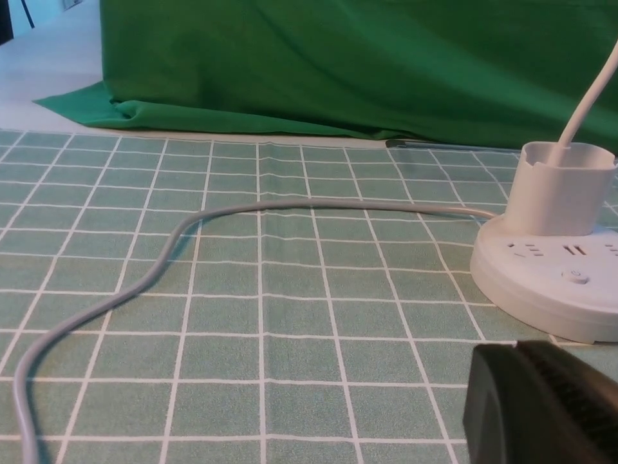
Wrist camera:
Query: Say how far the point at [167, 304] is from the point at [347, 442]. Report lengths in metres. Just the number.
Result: 0.153
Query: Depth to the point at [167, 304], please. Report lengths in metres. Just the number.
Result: 0.380
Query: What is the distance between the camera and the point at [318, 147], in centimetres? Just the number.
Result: 63.5
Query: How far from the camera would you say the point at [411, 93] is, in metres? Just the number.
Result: 0.644
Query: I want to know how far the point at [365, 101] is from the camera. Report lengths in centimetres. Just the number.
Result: 65.7
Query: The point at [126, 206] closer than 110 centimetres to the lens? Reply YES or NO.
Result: YES
